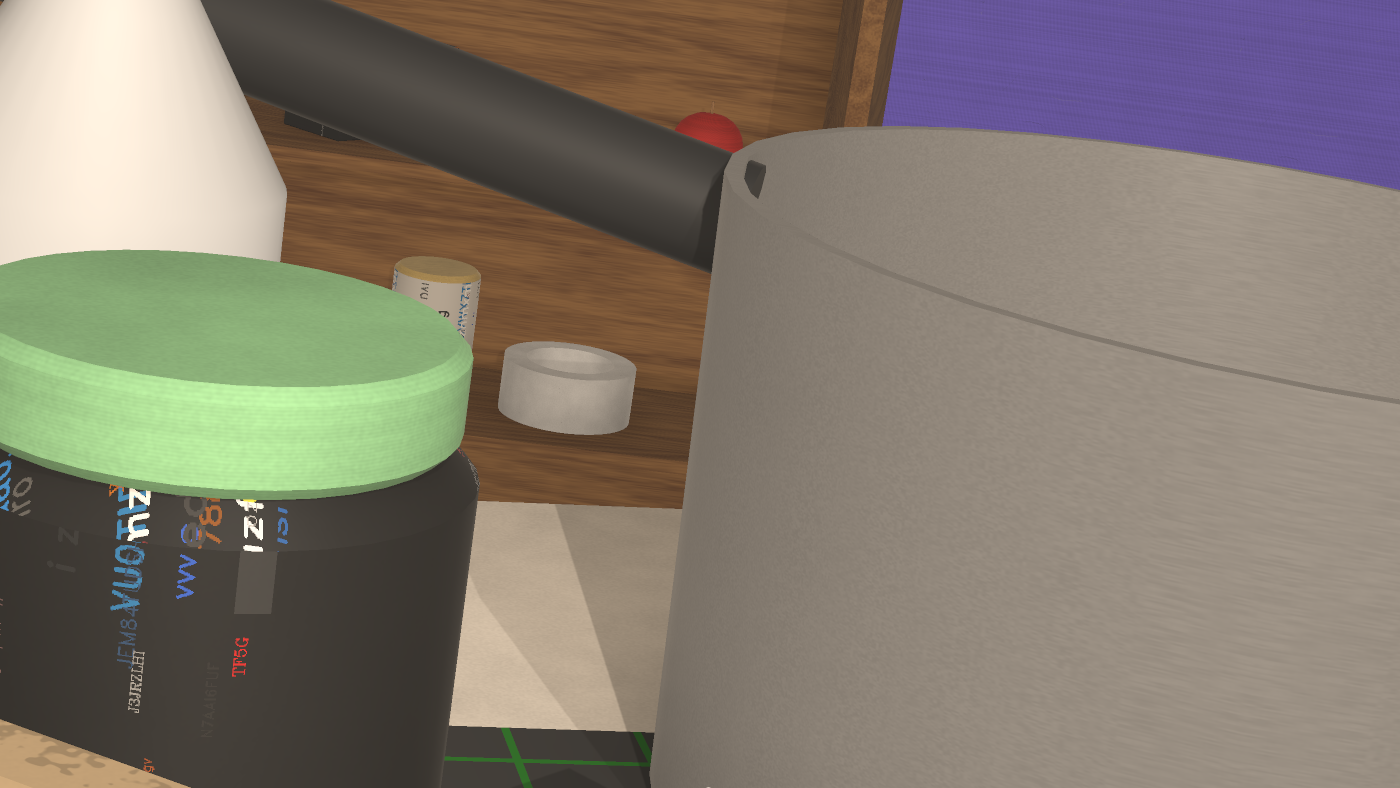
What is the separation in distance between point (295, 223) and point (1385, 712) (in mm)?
1918

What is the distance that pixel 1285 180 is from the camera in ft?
1.74

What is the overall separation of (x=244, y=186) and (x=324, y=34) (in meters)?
0.07

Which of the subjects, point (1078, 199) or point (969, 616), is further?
point (1078, 199)

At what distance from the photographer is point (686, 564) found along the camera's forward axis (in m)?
0.44

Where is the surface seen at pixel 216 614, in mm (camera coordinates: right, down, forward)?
(-60, 28, 312)

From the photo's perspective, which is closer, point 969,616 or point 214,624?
point 214,624

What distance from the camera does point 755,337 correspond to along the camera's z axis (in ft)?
1.32

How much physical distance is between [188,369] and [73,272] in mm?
45

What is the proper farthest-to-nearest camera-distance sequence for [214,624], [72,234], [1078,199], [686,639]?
[1078,199]
[686,639]
[72,234]
[214,624]

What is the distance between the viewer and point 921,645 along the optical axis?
0.38 meters

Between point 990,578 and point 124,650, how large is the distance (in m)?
0.13

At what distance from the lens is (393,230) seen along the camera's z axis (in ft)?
7.26

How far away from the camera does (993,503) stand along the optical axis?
0.36 meters

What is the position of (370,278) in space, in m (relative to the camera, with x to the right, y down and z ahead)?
(-0.294, -0.103, 2.226)

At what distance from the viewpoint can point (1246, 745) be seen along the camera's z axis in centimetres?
35.8

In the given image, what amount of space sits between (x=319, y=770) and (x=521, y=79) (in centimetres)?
16.6

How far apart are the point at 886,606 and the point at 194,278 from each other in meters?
0.11

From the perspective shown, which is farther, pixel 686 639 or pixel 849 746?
pixel 686 639

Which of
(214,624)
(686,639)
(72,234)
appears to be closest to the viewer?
(214,624)

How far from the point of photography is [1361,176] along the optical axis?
2.78 metres

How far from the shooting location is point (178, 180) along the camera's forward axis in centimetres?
37.7

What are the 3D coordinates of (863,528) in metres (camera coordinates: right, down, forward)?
(0.025, 0.021, 0.382)
